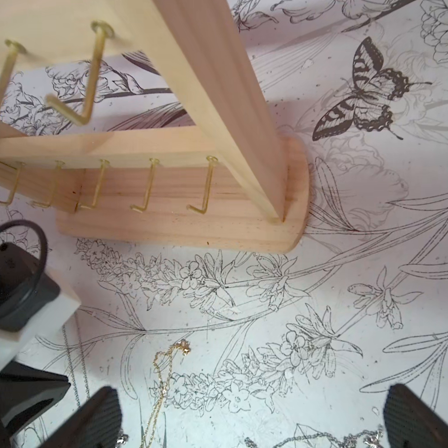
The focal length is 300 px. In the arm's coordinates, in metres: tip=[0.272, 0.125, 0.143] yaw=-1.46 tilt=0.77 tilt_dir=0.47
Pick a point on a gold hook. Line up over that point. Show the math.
Gold hook: at (103, 30)
Spot straight below the gripper: (313, 354)
Offset right in the image ≈ -0.048 m
Offset up in the image ≈ 0.118 m
Image right, in the arm's axes = (cos(yaw), sin(yaw)) = (cos(-1.46), sin(-1.46)) = (0.111, -0.994)
Image up, in the arm's axes = (-sin(yaw), cos(yaw)) = (0.994, 0.111)
Move = offset right · image right + offset up · image up = -0.048 · (0.111, -0.994) + 0.118 · (0.994, 0.111) = (0.112, 0.061) m
Target = tip + move = (0.272, 0.125) + (0.112, 0.061) = (0.384, 0.186) m
Length of the move = √(0.112² + 0.061²) = 0.128 m
Lined up before the move (within 0.02 m)? 0.128 ≥ 0.02, so no
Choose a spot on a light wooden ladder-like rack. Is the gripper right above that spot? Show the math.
Light wooden ladder-like rack: at (3, 30)
Spot straight below the gripper: (313, 354)
Offset right in the image ≈ -0.093 m
Offset up in the image ≈ 0.126 m
Image right, in the arm's axes = (cos(yaw), sin(yaw)) = (cos(-1.46), sin(-1.46)) = (0.111, -0.994)
Image up, in the arm's axes = (-sin(yaw), cos(yaw)) = (0.994, 0.111)
Move = offset right · image right + offset up · image up = -0.093 · (0.111, -0.994) + 0.126 · (0.994, 0.111) = (0.115, 0.106) m
Target = tip + move = (0.272, 0.125) + (0.115, 0.106) = (0.387, 0.231) m
Length of the move = √(0.115² + 0.106²) = 0.156 m
Lined up (within 0.02 m)? 0.156 ≥ 0.02, so no
